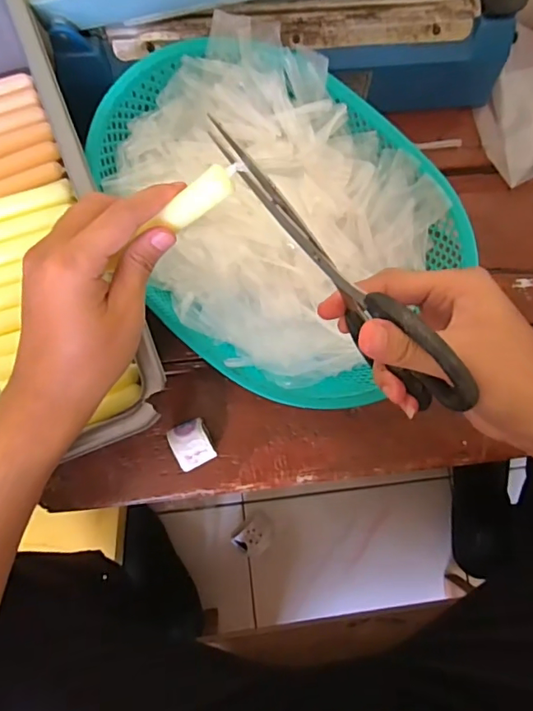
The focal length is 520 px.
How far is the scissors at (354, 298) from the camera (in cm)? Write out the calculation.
Edge pixels: (209, 133), (477, 401)
Real size across the view: about 20.4 cm
Size in pixels = sqrt((477 - 209)^2 + (401 - 133)^2) = 379 px
Distance from the camera = focal length * real size / size in pixels = 520 * 20.4 / 379 = 28.0 cm
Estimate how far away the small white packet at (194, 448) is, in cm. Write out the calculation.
Edge pixels: (180, 424), (200, 466)
Real size across the view: about 4.0 cm
Size in pixels = sqrt((200 - 180)^2 + (466 - 424)^2) = 47 px
Distance from the camera = focal length * real size / size in pixels = 520 * 4.0 / 47 = 44.3 cm
